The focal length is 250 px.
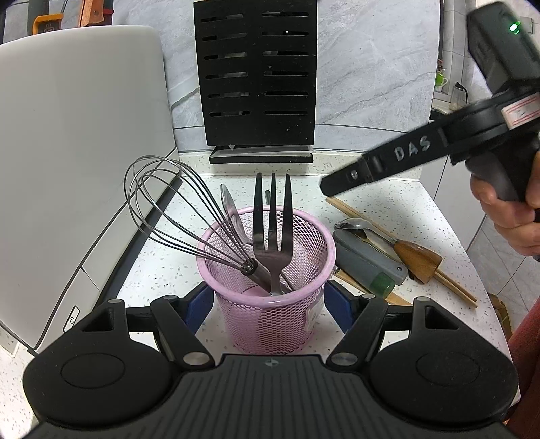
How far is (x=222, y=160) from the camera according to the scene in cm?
37.2

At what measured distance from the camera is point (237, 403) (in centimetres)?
4.5

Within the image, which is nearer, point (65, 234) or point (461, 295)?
point (65, 234)

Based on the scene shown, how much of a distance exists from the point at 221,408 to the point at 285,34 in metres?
0.35

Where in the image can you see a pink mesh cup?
[270, 304]

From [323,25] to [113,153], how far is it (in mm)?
329

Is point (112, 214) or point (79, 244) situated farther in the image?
point (112, 214)

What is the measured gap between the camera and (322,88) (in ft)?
1.12

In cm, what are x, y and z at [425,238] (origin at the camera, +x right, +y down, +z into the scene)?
(20.8, 1.8, 29.4)

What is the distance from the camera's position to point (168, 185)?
0.38m

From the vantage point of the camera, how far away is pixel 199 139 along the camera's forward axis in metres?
0.40

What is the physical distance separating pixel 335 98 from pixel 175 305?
14.55 inches

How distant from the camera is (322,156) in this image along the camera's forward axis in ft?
1.31

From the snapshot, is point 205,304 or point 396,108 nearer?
point 205,304

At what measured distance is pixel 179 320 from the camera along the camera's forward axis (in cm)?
7.9

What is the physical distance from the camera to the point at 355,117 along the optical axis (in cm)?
36.6

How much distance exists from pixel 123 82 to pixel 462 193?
130.9cm

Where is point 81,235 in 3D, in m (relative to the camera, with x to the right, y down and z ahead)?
(-0.175, 0.010, 0.184)
